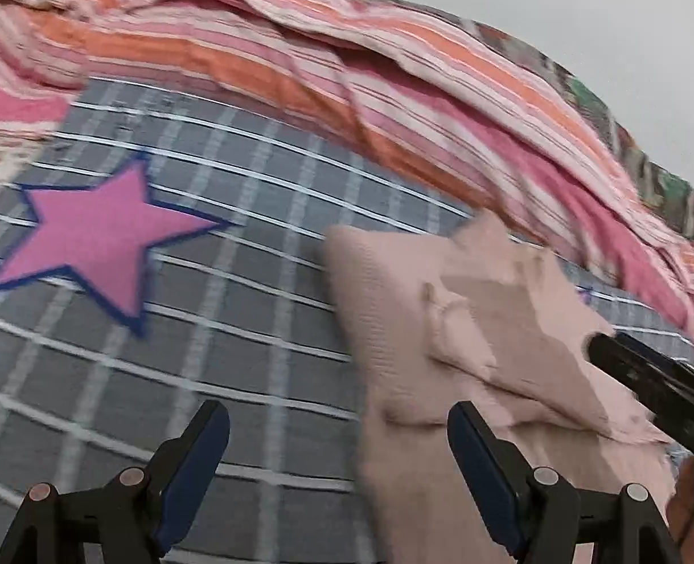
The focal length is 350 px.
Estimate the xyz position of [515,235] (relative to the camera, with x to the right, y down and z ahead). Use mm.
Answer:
(191, -56, 365)

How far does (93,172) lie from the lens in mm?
219

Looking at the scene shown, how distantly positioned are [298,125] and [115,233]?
207mm

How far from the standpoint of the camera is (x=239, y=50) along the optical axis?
0.951ft

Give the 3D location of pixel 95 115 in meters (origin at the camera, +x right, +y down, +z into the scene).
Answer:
(-0.229, -0.161, 0.236)

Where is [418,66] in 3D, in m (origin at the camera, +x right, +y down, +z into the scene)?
(0.070, -0.214, 0.294)

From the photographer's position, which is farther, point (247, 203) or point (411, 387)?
point (247, 203)

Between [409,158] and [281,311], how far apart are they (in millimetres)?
228

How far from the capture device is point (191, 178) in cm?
25.4

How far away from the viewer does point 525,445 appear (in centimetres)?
18.2

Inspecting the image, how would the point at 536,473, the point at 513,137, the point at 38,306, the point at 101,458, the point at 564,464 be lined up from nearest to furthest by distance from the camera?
the point at 536,473 < the point at 101,458 < the point at 38,306 < the point at 564,464 < the point at 513,137

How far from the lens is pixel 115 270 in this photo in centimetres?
16.9

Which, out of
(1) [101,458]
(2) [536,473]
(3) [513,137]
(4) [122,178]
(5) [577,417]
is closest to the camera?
(2) [536,473]

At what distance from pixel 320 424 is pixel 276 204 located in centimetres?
18.1

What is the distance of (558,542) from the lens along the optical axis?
0.148ft

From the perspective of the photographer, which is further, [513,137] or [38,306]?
[513,137]

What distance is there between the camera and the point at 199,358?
6.09 inches

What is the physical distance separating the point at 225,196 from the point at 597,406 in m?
0.350

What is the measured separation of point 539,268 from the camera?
1.112 ft

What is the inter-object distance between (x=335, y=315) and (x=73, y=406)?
0.157 meters

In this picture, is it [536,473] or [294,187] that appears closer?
[536,473]

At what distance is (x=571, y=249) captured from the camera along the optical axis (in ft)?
1.266

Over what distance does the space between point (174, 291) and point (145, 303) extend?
0.061 ft
